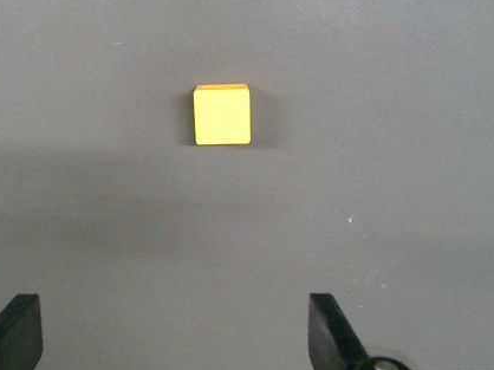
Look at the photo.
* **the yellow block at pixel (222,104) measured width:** 50 millimetres
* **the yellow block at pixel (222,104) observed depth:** 408 millimetres
